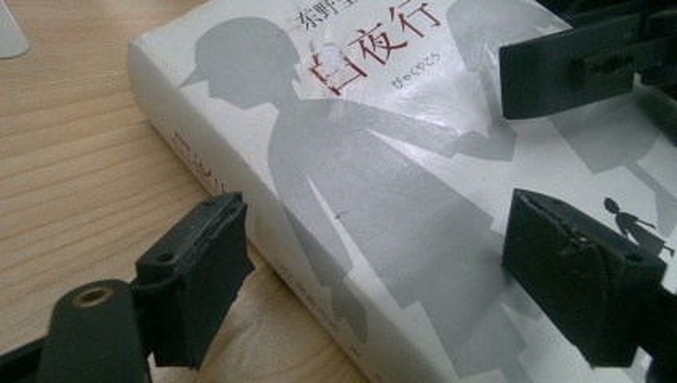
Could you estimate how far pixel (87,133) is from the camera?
Maybe 14.1 centimetres.
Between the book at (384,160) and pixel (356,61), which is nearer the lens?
The book at (384,160).
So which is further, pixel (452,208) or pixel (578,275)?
Pixel (452,208) is further away.
